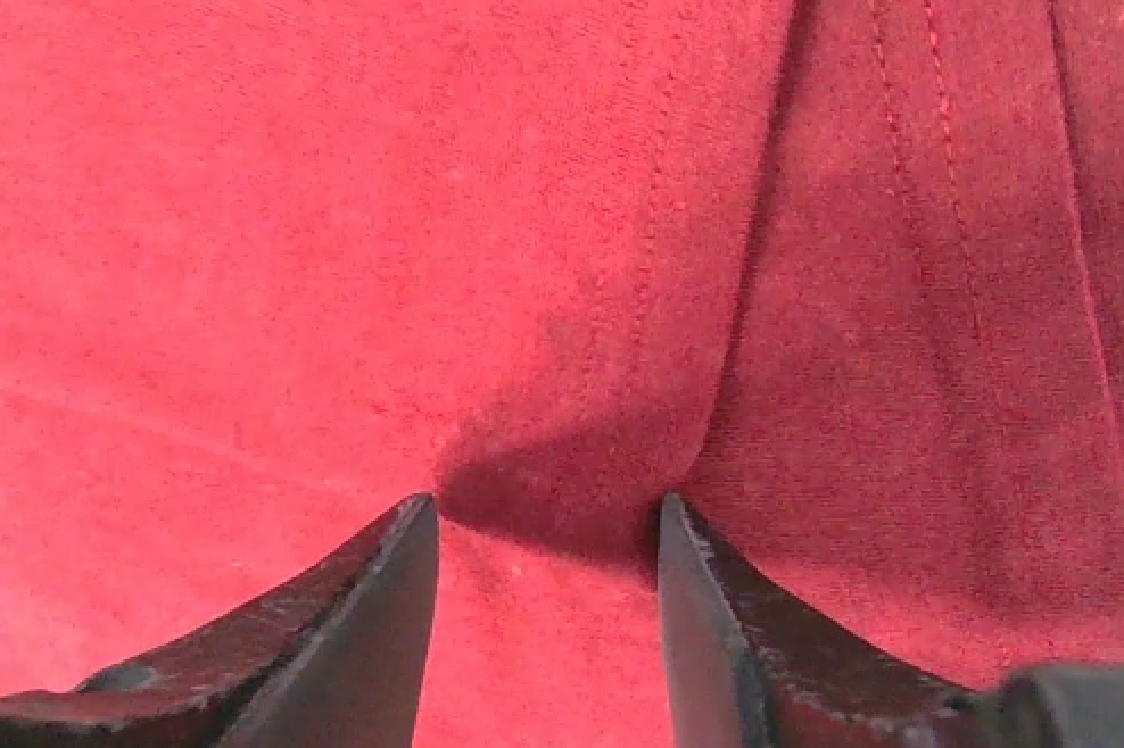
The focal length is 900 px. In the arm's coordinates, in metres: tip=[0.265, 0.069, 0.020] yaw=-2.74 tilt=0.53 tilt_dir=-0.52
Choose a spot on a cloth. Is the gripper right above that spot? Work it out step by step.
Cloth: at (281, 196)
Spot straight below the gripper: (564, 489)
Error right in the image ≈ -0.051 m
Error up in the image ≈ 0.048 m
Image right, in the arm's axes = (cos(yaw), sin(yaw)) = (cos(-2.74), sin(-2.74)) = (-0.920, -0.391)
Image up, in the arm's axes = (-sin(yaw), cos(yaw)) = (0.391, -0.920)
Move = error right × image right + error up × image up = -0.051 × (-0.920, -0.391) + 0.048 × (0.391, -0.920) = (0.066, -0.024) m
Goal = tip + move = (0.265, 0.069) + (0.066, -0.024) = (0.331, 0.045) m
Length of the move = √(0.066² + (-0.024)²) = 0.070 m
Lined up (within 0.02 m)? 0.070 ≥ 0.02, so no
